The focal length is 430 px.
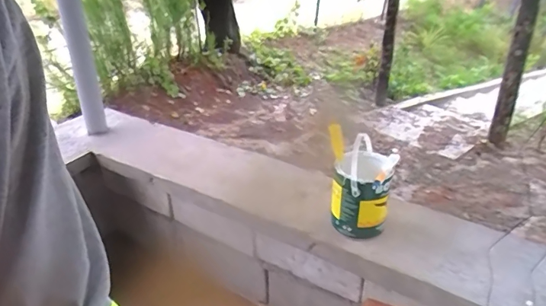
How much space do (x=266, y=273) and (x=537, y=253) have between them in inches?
33.27

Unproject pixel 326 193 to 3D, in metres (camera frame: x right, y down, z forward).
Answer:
(0.173, 0.132, 1.378)

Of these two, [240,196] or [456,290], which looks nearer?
[456,290]

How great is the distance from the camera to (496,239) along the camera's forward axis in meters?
1.163

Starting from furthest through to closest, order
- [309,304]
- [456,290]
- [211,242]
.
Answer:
[211,242], [309,304], [456,290]

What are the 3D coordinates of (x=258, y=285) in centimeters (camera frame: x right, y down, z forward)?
(-5.5, 49.3, 158.5)

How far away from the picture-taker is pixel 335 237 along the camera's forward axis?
4.062 feet

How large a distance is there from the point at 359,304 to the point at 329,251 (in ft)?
0.860

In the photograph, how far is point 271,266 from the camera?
1.496 meters

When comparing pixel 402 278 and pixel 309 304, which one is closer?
pixel 402 278

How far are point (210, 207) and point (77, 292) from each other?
1.162 meters

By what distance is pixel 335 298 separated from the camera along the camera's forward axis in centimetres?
139.7

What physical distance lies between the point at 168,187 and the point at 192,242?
0.966ft

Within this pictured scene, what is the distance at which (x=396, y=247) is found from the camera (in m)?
1.203

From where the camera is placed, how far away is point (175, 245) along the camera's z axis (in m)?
1.673

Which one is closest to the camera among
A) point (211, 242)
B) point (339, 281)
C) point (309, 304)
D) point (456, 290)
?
point (456, 290)

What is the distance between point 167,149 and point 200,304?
588 millimetres

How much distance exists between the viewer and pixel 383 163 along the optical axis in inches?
46.72

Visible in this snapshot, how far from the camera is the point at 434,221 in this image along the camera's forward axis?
4.132ft

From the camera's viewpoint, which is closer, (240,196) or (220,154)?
(240,196)

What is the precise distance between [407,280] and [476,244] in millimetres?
221

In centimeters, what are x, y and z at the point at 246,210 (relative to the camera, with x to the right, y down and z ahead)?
(-8.3, 18.1, 134.1)

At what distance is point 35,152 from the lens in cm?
25.7
